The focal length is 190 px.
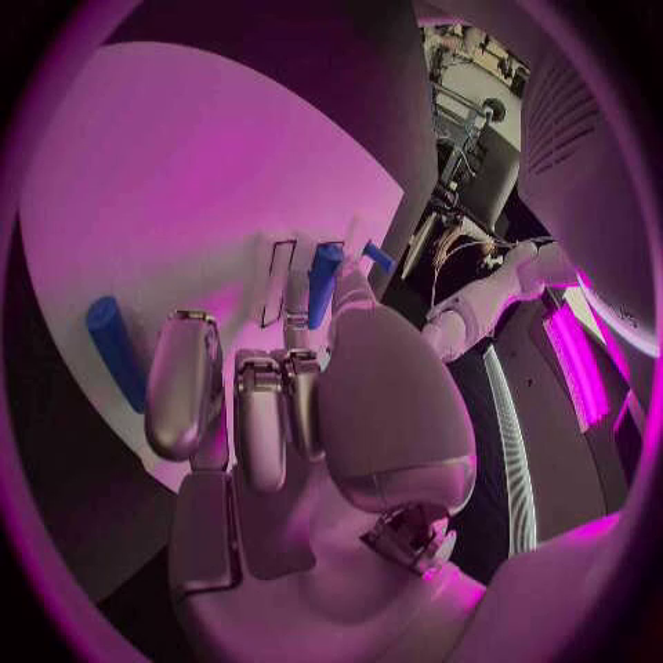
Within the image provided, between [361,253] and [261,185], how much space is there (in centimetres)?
18.1

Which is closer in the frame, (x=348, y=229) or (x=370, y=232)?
(x=348, y=229)

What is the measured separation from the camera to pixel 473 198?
1.004 m

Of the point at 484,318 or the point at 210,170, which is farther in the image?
the point at 484,318

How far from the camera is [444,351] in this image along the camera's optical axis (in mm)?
349

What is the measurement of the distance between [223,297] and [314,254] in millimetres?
65

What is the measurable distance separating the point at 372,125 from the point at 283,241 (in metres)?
0.120

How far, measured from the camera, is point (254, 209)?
8.7 centimetres

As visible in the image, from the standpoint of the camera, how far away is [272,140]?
0.072 m

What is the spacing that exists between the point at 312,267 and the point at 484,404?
104.81 inches

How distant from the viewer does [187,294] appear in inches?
3.07

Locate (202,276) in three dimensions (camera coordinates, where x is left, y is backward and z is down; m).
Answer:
(0.063, -0.081, -0.022)

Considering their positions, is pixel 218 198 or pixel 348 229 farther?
pixel 348 229

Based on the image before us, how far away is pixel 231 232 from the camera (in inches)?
3.28

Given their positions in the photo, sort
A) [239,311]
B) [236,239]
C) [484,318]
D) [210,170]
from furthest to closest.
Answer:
[484,318] → [239,311] → [236,239] → [210,170]

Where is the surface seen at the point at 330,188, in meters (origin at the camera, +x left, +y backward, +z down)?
(-0.003, -0.126, -0.087)

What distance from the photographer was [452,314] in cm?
36.2

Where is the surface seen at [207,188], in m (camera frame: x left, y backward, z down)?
(0.051, -0.061, -0.049)

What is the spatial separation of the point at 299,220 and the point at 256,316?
0.063m

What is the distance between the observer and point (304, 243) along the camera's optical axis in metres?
0.116

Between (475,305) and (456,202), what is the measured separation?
0.482 m

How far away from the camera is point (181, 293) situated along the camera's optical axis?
0.246 ft

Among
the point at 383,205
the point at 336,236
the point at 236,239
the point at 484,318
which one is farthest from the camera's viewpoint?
the point at 484,318
